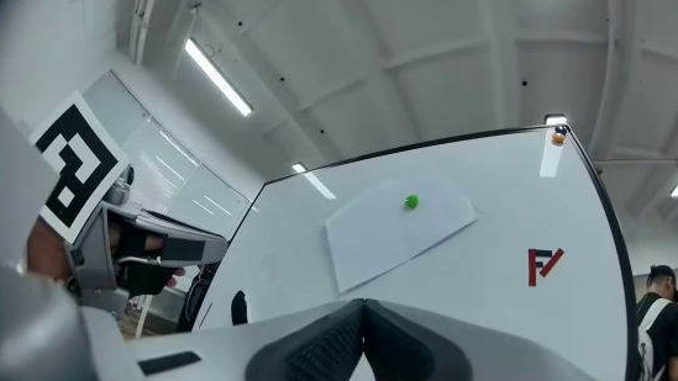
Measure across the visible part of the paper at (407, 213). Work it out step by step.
Actual size ~ 31.3 cm
Edges: (330, 257), (455, 187)
Size in the image = sqrt((455 - 330)**2 + (257 - 187)**2) = 143 px
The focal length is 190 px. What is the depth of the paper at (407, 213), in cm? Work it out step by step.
Distance from the camera = focal length * actual size / size in the image = 190 * 31.3 / 143 = 41.6 cm
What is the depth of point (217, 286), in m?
0.614
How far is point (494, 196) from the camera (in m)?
0.307
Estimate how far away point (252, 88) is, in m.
2.575
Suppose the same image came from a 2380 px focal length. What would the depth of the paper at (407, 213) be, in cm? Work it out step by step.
Distance from the camera = focal length * actual size / size in the image = 2380 * 31.3 / 143 = 520.9 cm
